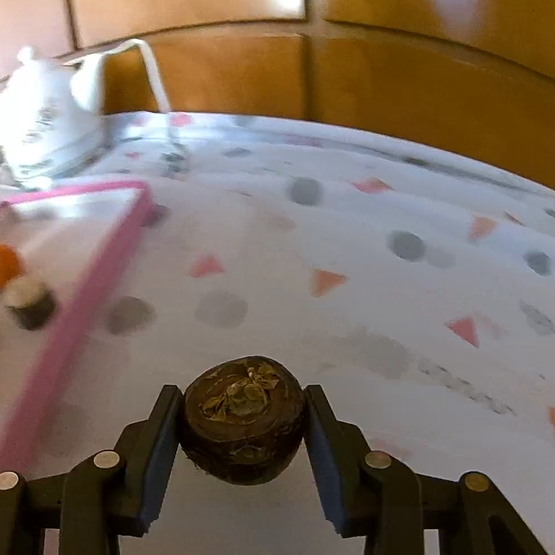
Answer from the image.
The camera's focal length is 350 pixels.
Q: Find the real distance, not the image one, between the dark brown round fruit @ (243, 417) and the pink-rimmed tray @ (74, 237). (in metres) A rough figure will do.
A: About 0.25 metres.
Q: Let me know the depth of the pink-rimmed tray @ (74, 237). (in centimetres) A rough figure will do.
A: About 28 centimetres.
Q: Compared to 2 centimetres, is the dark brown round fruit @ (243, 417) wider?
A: Yes.
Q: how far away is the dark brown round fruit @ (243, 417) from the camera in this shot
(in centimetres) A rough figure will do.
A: About 10 centimetres.
